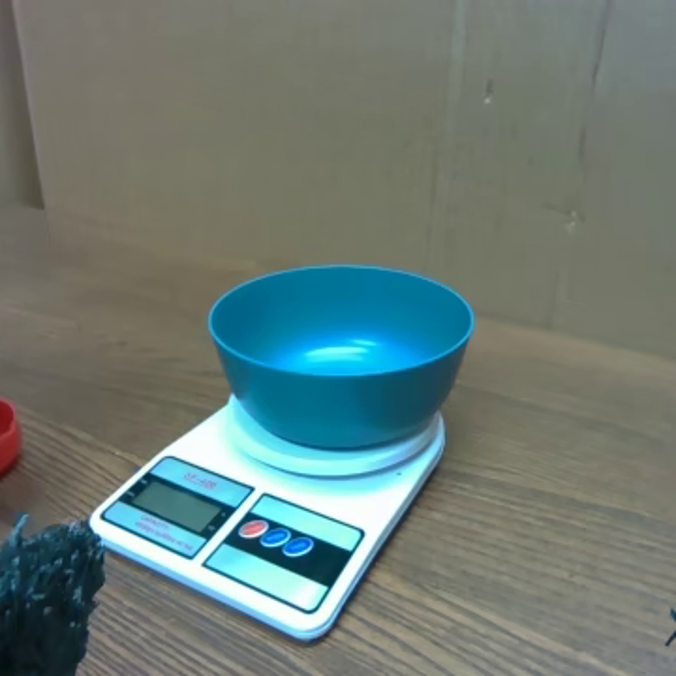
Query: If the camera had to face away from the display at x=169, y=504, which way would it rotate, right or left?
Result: right
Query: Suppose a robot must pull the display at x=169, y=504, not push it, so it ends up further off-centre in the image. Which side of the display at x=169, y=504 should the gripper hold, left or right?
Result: left
